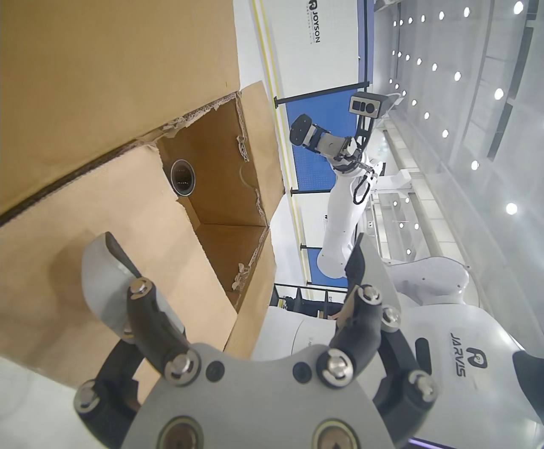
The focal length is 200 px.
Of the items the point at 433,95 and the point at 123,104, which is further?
the point at 433,95

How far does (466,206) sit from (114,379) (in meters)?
5.942

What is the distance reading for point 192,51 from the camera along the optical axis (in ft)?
0.496

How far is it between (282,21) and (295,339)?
3.043 m

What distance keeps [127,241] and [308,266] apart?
4.456 m

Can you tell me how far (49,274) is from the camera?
82 mm

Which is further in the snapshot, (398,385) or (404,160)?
(404,160)

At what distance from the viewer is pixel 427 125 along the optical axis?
502.6 centimetres

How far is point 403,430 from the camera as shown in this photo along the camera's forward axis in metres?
0.050

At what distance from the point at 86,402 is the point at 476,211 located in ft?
18.931

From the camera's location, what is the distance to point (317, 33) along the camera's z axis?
2087mm

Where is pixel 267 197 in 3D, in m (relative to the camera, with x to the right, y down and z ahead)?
(0.013, -0.057, 0.377)

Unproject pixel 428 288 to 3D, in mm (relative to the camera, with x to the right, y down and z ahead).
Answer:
(412, 147, 476)

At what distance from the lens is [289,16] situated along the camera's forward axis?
206.9 centimetres

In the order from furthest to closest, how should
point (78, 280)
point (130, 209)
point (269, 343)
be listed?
point (269, 343) → point (130, 209) → point (78, 280)

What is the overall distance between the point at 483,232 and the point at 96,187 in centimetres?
559.4

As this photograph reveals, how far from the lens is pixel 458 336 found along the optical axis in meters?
0.321

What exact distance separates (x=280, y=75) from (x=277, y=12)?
612 mm

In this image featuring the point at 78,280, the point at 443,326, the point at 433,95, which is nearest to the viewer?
the point at 78,280

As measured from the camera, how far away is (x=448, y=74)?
13.306ft

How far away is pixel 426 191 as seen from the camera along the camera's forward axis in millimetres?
5007

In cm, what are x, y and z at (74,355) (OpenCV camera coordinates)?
(-9.2, 6.3, 9.3)

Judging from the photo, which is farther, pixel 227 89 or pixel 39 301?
pixel 227 89
